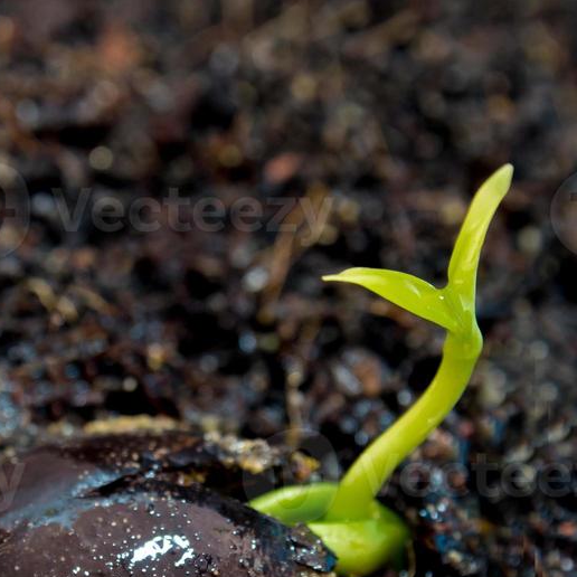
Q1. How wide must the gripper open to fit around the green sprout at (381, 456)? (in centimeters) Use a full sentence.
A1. The green sprout at (381, 456) measures 0.9 cm across.

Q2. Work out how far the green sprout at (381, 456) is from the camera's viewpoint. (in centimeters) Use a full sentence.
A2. The distance from the camera to the green sprout at (381, 456) comes out to 6.5 cm.

